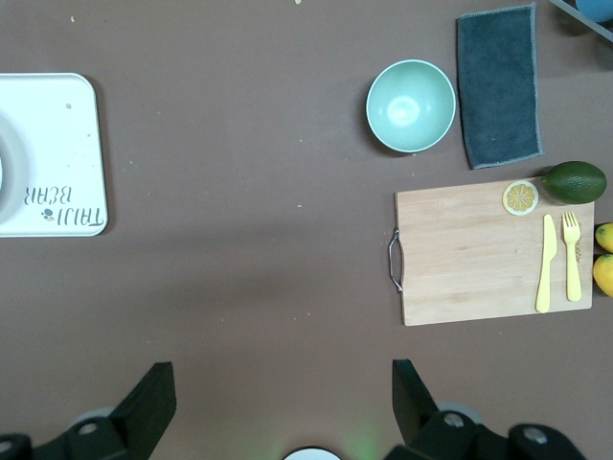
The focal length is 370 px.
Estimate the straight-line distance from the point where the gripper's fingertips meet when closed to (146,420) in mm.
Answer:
60

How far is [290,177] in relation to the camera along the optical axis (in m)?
0.620

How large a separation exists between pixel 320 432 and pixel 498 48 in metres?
0.737

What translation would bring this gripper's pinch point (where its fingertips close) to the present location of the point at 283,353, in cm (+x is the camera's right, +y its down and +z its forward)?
(-3.4, 16.2, 51.1)

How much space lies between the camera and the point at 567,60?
58.6 cm

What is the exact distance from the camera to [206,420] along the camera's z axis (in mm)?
702

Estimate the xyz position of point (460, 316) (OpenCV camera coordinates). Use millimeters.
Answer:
(268, 150, 651)

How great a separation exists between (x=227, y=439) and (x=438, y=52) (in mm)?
785

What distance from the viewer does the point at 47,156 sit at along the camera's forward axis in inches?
24.34

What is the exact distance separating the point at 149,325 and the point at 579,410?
0.812 metres

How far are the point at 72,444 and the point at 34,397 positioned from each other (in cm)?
80.1

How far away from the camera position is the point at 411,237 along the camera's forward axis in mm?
627

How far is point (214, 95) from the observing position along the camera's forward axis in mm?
599

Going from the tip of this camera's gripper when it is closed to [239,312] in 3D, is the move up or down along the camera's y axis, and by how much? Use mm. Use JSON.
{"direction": "down", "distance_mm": 86}

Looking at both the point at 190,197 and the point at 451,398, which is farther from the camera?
the point at 451,398

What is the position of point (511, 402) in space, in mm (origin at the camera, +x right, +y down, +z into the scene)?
(380, 321, 686)

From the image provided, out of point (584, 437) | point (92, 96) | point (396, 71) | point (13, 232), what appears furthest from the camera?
point (584, 437)

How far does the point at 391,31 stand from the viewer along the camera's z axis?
1.900 feet

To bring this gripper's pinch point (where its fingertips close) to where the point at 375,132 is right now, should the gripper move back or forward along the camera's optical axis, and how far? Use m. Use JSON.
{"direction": "forward", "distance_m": 0.397}

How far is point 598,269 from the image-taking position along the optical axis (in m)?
0.625

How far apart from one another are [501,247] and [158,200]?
0.590m

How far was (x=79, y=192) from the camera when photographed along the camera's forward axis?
62.7cm

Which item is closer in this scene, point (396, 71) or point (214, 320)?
point (396, 71)

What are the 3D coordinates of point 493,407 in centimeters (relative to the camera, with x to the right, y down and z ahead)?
(34.7, 33.1, 68.9)

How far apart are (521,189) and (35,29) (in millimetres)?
825

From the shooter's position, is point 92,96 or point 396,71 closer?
point 396,71

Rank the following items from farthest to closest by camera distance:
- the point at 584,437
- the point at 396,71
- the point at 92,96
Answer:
the point at 584,437 → the point at 92,96 → the point at 396,71
